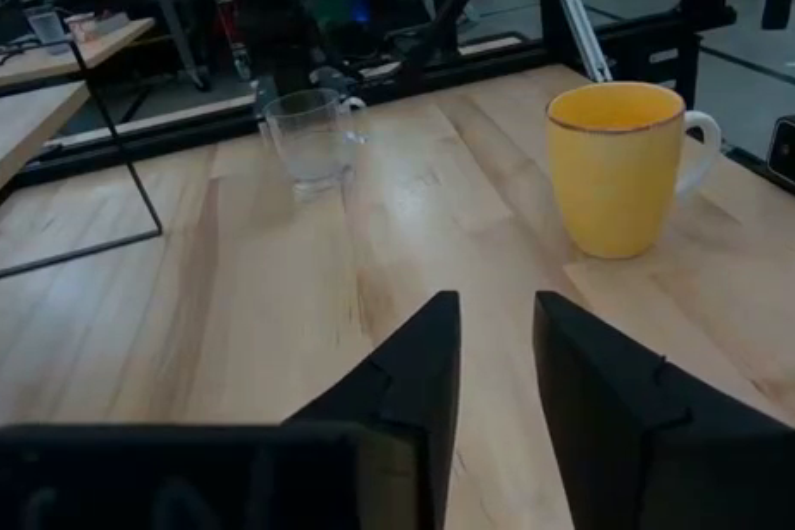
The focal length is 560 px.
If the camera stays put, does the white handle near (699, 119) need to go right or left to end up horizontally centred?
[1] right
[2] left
[2]
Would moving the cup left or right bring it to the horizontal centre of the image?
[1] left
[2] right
[1]
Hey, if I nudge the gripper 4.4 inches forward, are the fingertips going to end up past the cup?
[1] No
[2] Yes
[1]
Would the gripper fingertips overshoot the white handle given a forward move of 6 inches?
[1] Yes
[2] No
[2]
